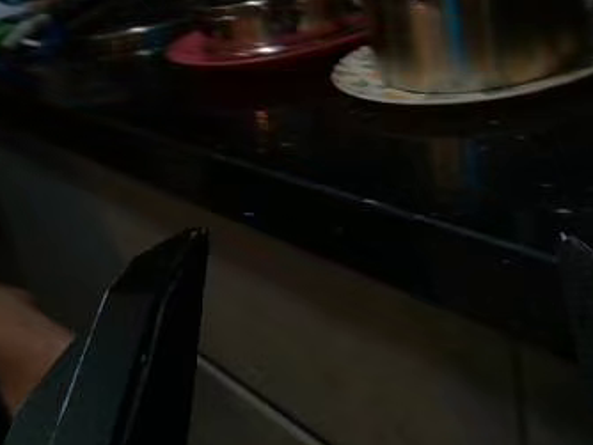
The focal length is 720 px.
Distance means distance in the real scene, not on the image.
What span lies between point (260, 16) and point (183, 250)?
1.493 ft

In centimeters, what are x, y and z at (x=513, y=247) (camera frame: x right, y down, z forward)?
(7.8, 0.9, 25.6)

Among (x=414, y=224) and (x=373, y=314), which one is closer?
(x=414, y=224)

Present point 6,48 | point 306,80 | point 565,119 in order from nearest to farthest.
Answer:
point 565,119 < point 306,80 < point 6,48

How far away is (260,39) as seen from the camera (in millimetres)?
532

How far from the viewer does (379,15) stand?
0.409 metres

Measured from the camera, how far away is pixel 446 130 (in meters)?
0.365

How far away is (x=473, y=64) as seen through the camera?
38.6 centimetres

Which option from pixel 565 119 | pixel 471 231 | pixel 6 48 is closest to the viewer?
pixel 471 231

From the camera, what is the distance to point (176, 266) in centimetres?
9.6

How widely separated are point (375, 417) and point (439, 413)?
0.069 meters

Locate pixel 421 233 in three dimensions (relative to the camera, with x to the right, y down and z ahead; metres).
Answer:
(0.051, 0.004, 0.294)

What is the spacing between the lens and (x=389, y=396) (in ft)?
1.385

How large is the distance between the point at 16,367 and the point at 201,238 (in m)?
0.566

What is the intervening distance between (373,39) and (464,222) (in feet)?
0.626

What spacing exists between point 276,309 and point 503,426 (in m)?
0.185

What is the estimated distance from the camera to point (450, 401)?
0.372 m

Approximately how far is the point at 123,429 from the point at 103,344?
12mm

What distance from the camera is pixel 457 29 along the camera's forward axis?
14.93 inches

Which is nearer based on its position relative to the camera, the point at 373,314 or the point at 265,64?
the point at 373,314

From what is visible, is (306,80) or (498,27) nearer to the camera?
(498,27)

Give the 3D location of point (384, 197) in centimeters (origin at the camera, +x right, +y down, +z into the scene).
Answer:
(3.8, -1.1, 31.1)

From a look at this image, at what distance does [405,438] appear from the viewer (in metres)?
0.432
